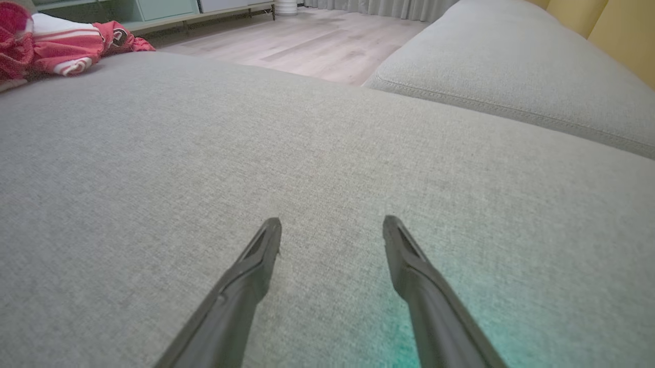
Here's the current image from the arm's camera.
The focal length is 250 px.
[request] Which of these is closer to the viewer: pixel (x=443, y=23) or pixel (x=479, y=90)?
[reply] Pixel (x=479, y=90).
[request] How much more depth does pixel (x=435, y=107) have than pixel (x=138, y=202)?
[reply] 12.3 centimetres.
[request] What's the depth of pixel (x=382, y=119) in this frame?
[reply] 21.7 centimetres.
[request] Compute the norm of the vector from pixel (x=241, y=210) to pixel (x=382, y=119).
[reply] 14.6 centimetres.
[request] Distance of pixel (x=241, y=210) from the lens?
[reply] 13.4 centimetres.
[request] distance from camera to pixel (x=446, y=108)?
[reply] 26.2 centimetres.
